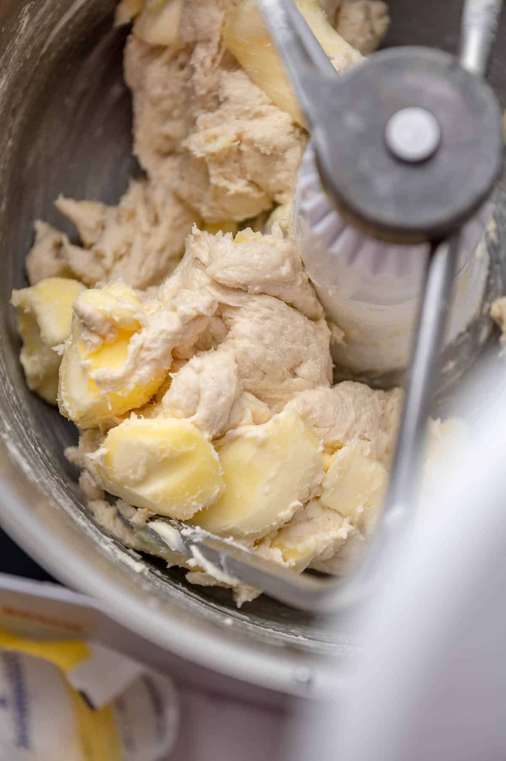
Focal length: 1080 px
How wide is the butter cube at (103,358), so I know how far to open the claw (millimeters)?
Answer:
46
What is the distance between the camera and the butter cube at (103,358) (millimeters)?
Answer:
350
